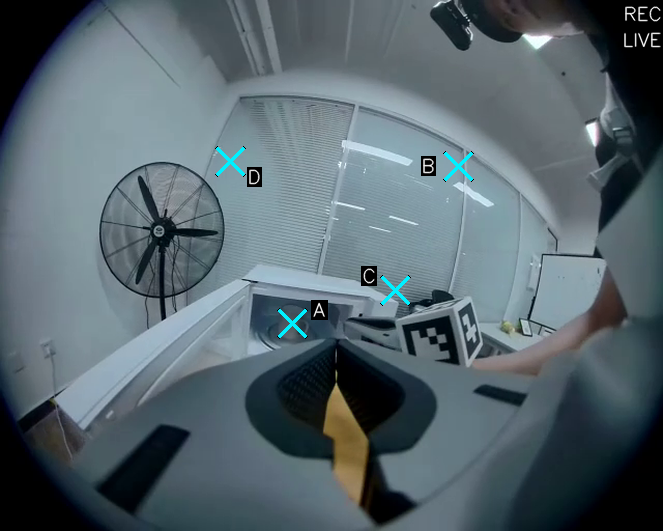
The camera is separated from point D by 38 inches.
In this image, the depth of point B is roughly 43 inches.
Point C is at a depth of 44 inches.
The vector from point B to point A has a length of 71 inches.
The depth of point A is 18 inches.
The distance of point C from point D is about 64 inches.
